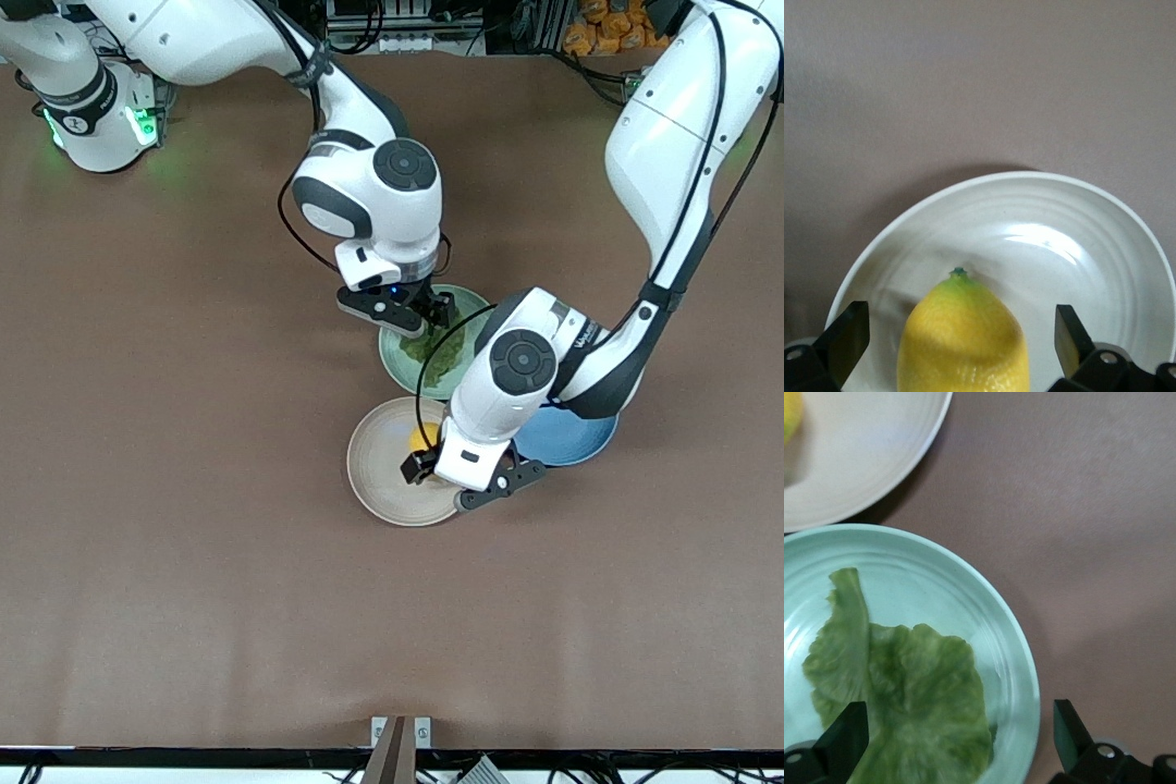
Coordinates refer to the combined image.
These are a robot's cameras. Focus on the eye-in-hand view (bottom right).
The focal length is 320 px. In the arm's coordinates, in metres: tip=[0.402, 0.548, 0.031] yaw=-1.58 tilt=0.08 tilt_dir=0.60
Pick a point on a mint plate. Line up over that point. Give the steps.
Mint plate: at (1004, 636)
Going straight down, the gripper lands at: (965, 686)
Offset right in the picture ≈ 0.024 m
Offset up in the picture ≈ 0.030 m
Picture right, in the arm's axes = (cos(yaw), sin(yaw)) = (cos(-1.58), sin(-1.58)) = (-0.009, -1.000)
Picture up, in the arm's axes = (-sin(yaw), cos(yaw)) = (1.000, -0.009)
Move = offset right × picture right + offset up × picture up = 0.024 × (-0.009, -1.000) + 0.030 × (1.000, -0.009) = (0.030, -0.024) m
New position = tip + move = (0.402, 0.548) + (0.030, -0.024) = (0.432, 0.524) m
Distance to move = √(0.030² + (-0.024)²) = 0.038 m
Lined up already (within 0.02 m)? 0.038 ≥ 0.02, so no
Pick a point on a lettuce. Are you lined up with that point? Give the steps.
Lettuce: at (903, 694)
Going straight down, the gripper lands at: (965, 686)
Offset right in the picture ≈ -0.038 m
Offset up in the picture ≈ -0.005 m
Picture right, in the arm's axes = (cos(yaw), sin(yaw)) = (cos(-1.58), sin(-1.58)) = (-0.009, -1.000)
Picture up, in the arm's axes = (-sin(yaw), cos(yaw)) = (1.000, -0.009)
Move = offset right × picture right + offset up × picture up = -0.038 × (-0.009, -1.000) + (-0.005) × (1.000, -0.009) = (-0.005, 0.038) m
New position = tip + move = (0.402, 0.548) + (-0.005, 0.038) = (0.397, 0.586) m
Distance to move = √((-0.005)² + 0.038²) = 0.038 m
Lined up (within 0.02 m)? 0.038 ≥ 0.02, so no
